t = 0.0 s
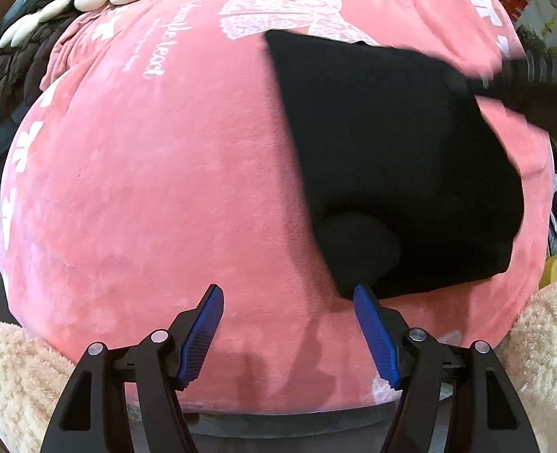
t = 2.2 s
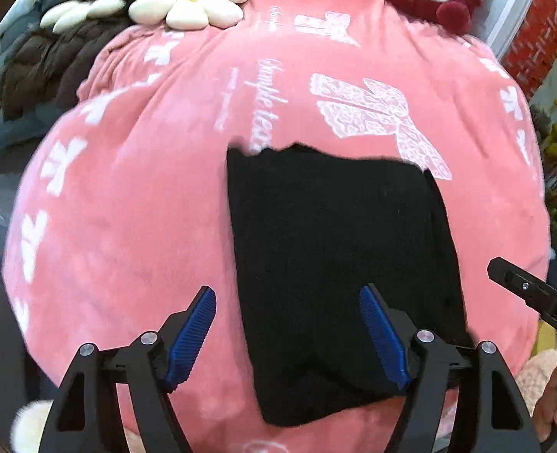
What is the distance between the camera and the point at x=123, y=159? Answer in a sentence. The camera sees the point at x=123, y=159 at a depth of 11.0 inches.
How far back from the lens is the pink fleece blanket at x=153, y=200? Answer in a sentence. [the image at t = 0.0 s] The depth of the pink fleece blanket at x=153, y=200 is 7.1 inches.
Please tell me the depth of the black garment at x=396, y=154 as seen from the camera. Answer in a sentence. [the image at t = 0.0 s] The camera is separated from the black garment at x=396, y=154 by 6.9 inches.
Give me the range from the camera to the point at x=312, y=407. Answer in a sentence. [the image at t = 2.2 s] The point at x=312, y=407 lies at roughly 6.0 inches from the camera.
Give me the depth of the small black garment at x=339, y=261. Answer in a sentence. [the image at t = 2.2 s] The small black garment at x=339, y=261 has a depth from the camera of 8.4 inches.
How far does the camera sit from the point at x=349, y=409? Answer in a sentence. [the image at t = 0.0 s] Along the camera's viewing axis, the point at x=349, y=409 is 6.2 inches out.
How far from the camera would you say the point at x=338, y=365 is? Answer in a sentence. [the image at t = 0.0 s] The depth of the point at x=338, y=365 is 6.4 inches.
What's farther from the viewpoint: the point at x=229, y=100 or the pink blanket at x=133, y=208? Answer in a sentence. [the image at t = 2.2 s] Between the pink blanket at x=133, y=208 and the point at x=229, y=100, the one that lies farther from the camera is the point at x=229, y=100.
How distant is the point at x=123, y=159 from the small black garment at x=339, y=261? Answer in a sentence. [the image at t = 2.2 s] The estimated distance from the point at x=123, y=159 to the small black garment at x=339, y=261 is 12.4 inches.
